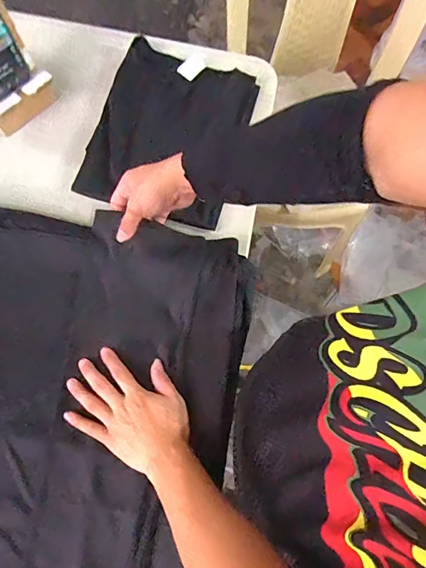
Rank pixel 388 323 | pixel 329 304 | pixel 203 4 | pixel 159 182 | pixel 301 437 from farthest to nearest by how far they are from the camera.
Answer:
1. pixel 203 4
2. pixel 329 304
3. pixel 159 182
4. pixel 301 437
5. pixel 388 323

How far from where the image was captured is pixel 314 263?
58.13 inches

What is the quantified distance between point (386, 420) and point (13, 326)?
0.463 meters

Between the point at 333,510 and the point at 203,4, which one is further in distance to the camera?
the point at 203,4

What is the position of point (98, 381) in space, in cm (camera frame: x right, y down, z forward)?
(-14.4, 12.3, 50.0)

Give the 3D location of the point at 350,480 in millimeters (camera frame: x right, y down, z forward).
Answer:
(95, 137, 281)

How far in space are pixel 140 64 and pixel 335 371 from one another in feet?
2.016

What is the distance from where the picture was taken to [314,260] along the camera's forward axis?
58.07 inches

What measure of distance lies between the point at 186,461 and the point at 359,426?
0.747 feet

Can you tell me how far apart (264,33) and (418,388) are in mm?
2083

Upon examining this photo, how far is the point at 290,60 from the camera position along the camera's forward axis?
3.629 feet

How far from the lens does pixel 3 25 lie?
0.571 meters

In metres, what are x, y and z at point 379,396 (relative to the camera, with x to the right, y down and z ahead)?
(0.105, 0.072, 0.264)

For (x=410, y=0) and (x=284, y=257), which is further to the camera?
(x=284, y=257)

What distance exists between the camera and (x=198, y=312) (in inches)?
21.95

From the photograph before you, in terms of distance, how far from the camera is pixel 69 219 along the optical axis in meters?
0.625

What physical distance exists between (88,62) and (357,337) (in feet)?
2.173

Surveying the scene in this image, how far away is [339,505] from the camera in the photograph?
29.2cm

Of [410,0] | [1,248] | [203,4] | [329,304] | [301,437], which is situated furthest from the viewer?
[203,4]

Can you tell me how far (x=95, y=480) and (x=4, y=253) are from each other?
32.7 cm

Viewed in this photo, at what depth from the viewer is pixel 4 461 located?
1.593ft

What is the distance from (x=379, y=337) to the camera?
0.276 meters

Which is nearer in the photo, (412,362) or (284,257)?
(412,362)
